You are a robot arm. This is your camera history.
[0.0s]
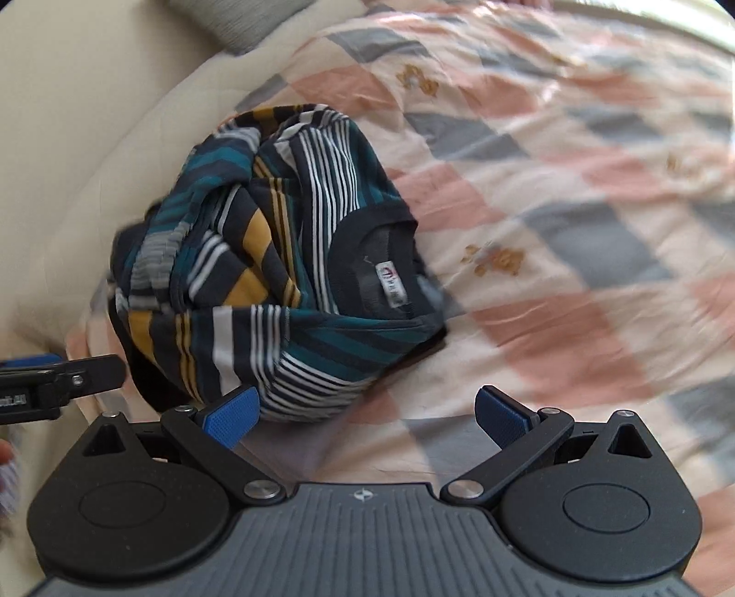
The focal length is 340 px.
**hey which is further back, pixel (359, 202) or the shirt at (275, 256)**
Pixel (359, 202).

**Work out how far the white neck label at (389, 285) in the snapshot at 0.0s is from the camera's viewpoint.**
34.9 centimeters.

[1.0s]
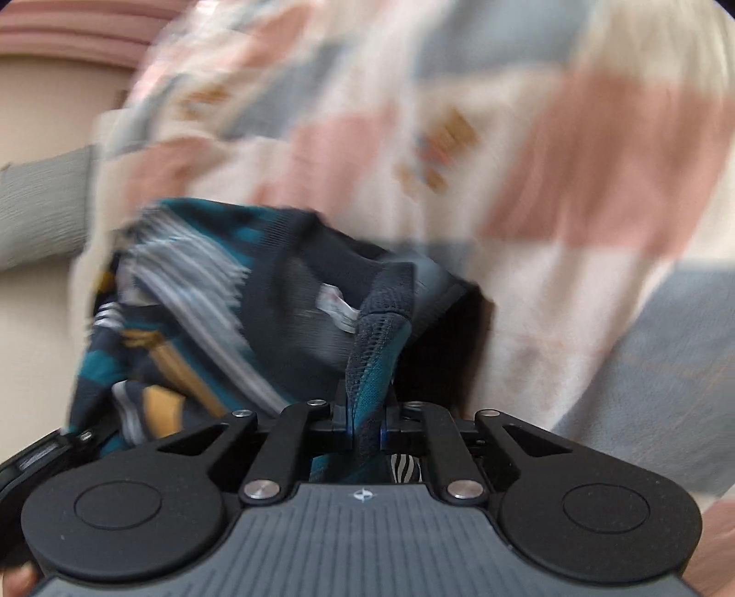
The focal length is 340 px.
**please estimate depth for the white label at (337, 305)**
21.8 centimeters.

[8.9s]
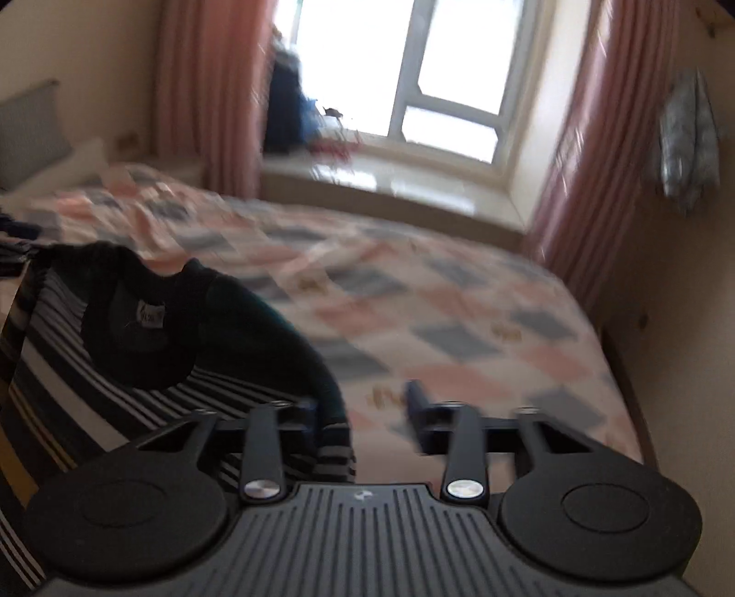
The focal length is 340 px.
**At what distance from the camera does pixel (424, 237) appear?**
106.5 centimeters.

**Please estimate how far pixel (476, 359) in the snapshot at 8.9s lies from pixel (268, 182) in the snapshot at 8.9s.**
145.9 centimeters.

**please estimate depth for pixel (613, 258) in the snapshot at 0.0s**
31.0 centimeters.

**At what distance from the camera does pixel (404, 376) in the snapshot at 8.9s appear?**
61.4 centimeters.

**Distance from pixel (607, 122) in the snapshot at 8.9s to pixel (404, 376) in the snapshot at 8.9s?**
146.8 centimeters.

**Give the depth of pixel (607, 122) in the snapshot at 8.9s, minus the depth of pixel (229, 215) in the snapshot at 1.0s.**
81.1 centimeters.

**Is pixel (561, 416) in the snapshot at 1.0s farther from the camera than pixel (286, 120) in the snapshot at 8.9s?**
Nope.

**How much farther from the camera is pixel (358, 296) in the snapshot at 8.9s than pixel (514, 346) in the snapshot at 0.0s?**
47.6 centimeters.

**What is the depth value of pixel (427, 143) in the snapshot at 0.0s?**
48.6 centimeters.

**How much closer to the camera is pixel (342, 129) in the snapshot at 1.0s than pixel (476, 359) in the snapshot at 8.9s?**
37.8 centimeters.

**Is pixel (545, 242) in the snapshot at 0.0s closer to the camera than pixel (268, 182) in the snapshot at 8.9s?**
Yep.

